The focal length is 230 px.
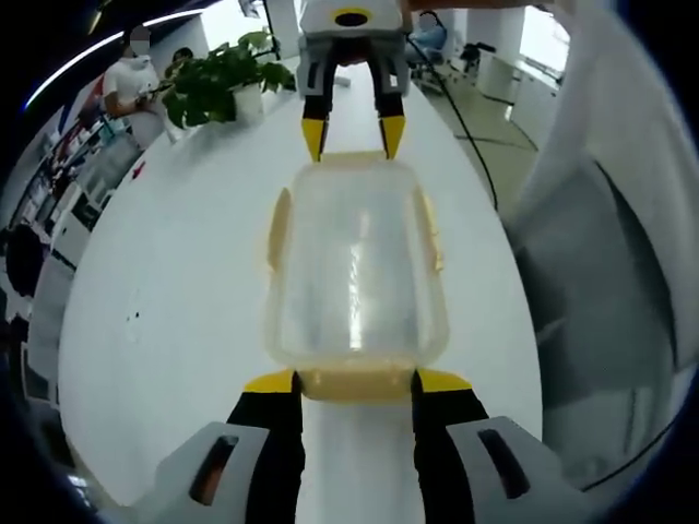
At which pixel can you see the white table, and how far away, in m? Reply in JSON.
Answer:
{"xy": [175, 273], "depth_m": 0.289}

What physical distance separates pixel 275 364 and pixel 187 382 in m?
0.136

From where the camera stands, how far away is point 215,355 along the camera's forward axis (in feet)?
0.746

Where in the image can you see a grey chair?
(589, 284)

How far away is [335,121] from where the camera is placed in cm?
46.5

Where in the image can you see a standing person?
(131,72)

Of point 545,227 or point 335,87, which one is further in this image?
point 335,87

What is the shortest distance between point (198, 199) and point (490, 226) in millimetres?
521

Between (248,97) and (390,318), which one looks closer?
(390,318)

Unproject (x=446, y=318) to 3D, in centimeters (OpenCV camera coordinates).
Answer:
(9.6, 5.8, 22.7)

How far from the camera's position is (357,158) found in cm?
21.2

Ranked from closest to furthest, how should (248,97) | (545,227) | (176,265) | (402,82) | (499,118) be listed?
(402,82), (545,227), (176,265), (248,97), (499,118)

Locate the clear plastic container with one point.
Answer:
(355,273)

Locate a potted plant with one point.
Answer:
(224,82)

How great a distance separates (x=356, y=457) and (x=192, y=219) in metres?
0.439

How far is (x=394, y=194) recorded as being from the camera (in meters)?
0.245

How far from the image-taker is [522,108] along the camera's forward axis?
1.735m

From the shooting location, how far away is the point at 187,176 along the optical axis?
1.395ft

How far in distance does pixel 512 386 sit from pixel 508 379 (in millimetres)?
12

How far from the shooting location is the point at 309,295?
21.4 centimetres

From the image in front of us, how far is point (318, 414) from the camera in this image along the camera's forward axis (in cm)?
19.5

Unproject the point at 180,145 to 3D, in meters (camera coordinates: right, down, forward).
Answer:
(-0.591, -0.397, 0.542)
